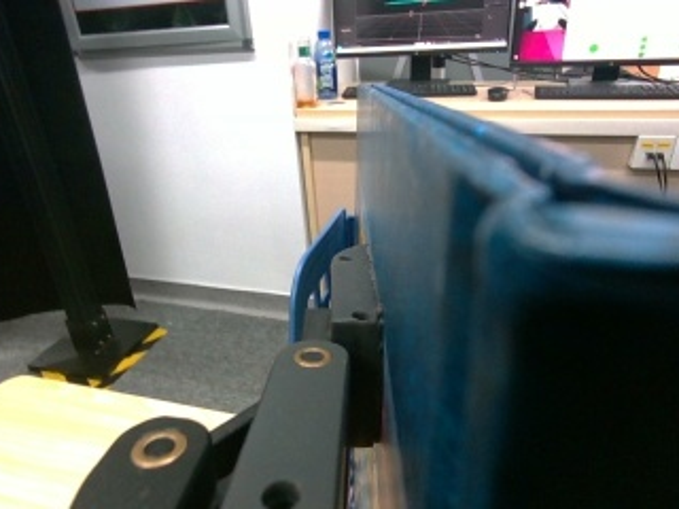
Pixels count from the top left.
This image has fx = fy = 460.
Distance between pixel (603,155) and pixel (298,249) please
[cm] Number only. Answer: 95.9
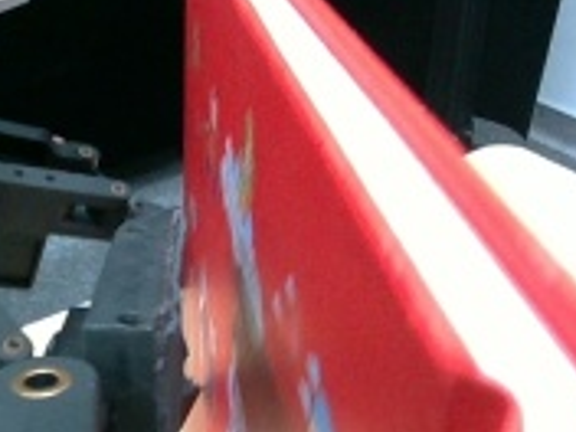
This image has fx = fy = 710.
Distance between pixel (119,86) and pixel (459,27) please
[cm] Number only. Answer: 71.6
